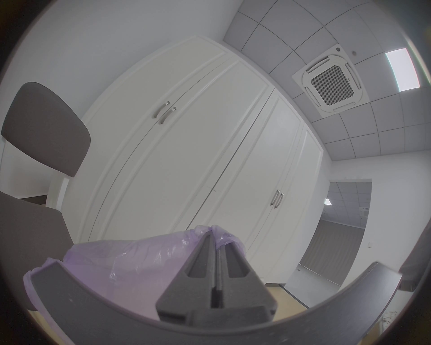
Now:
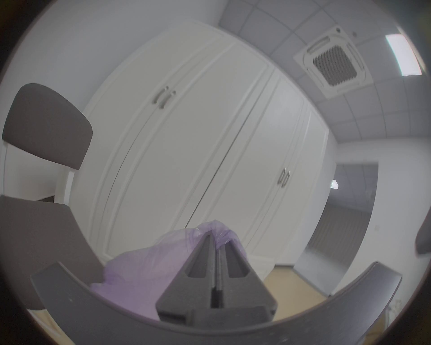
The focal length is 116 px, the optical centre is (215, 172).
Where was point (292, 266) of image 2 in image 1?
[284, 284]
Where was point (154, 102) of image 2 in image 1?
[154, 117]
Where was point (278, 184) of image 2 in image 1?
[271, 204]
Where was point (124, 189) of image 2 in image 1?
[117, 200]
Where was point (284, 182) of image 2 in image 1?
[277, 203]
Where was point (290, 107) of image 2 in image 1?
[287, 127]
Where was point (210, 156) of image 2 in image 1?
[205, 174]
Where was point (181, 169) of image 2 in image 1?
[177, 185]
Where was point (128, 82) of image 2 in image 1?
[131, 92]
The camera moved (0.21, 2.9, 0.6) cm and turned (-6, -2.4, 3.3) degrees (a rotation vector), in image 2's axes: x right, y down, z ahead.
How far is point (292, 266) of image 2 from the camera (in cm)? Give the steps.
In image 1: (284, 284)
Lens distortion: too large to triangulate
Estimated depth ~ 167.3 cm
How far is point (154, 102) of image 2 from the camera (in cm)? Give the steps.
In image 1: (154, 117)
Lens distortion: too large to triangulate
Estimated depth ~ 45.1 cm
